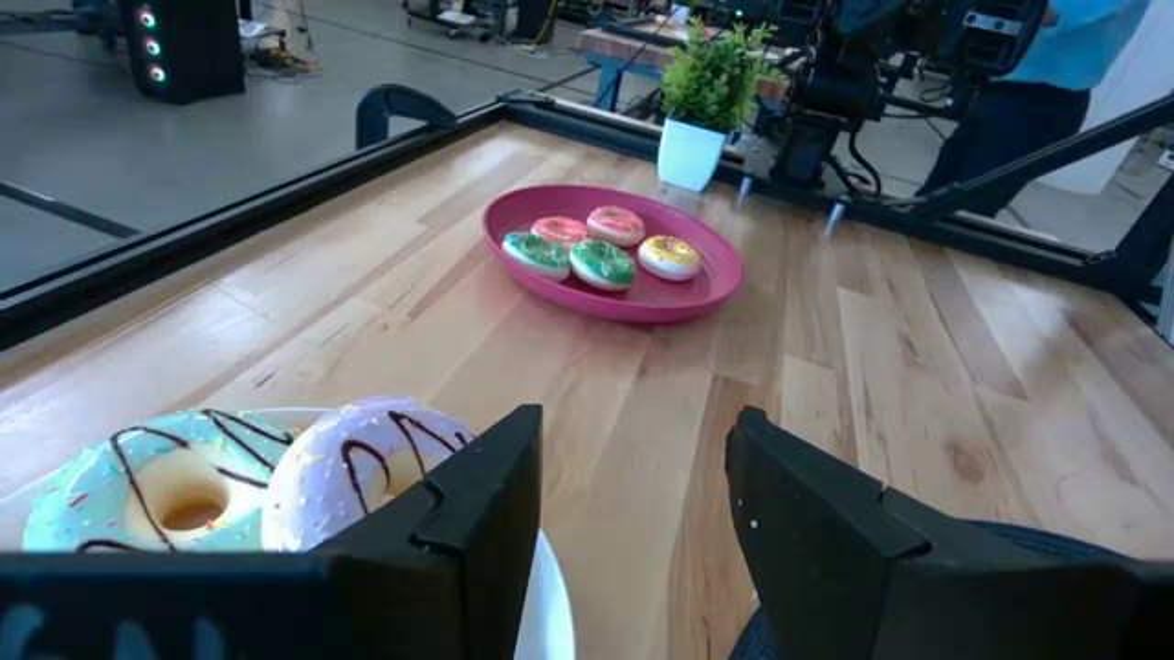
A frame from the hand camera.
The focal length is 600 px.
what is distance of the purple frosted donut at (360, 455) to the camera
About 142 mm from the camera.
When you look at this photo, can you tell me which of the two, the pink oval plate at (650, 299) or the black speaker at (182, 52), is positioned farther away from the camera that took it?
Looks like the black speaker.
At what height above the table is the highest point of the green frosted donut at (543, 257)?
It reaches 27 mm.
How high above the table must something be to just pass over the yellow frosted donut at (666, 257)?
It reaches 22 mm.
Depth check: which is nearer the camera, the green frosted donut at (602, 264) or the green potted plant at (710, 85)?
the green frosted donut
